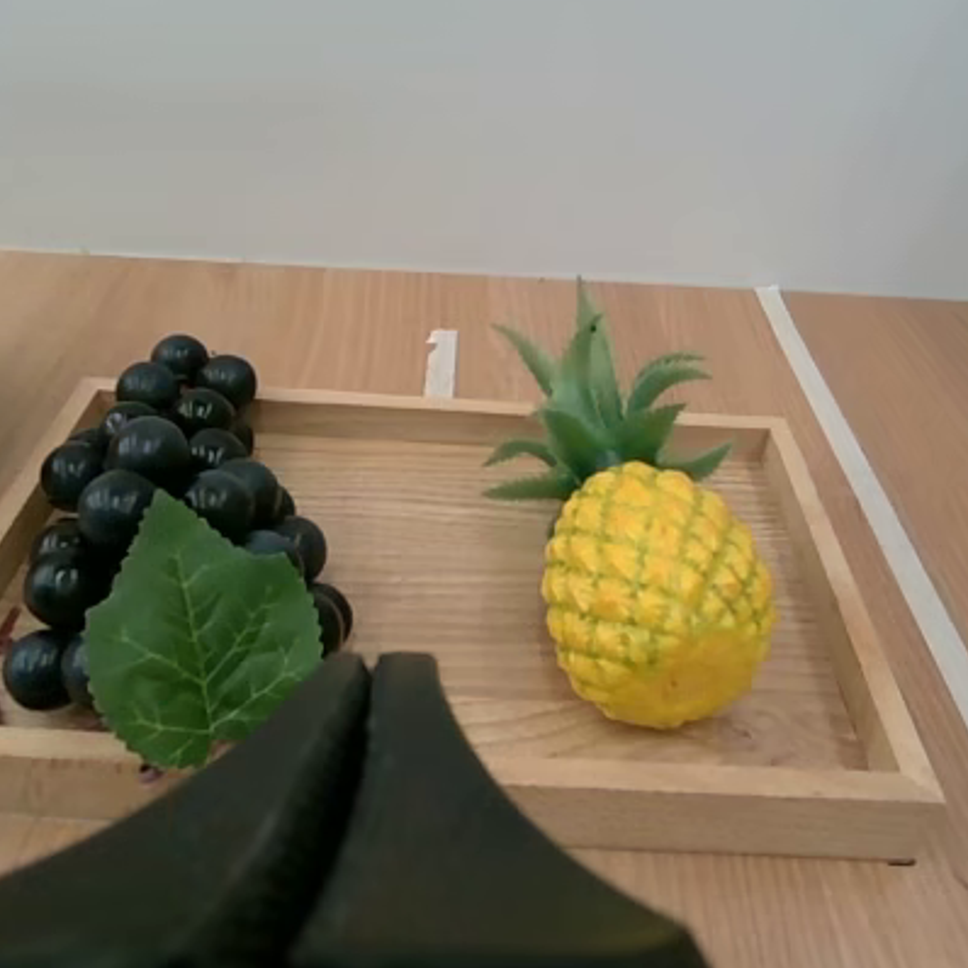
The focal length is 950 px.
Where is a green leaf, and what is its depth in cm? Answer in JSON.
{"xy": [200, 633], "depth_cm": 21.8}
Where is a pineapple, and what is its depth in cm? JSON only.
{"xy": [655, 577], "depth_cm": 22.2}
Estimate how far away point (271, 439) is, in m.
0.347
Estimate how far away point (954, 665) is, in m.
0.288
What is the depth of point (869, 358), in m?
0.437
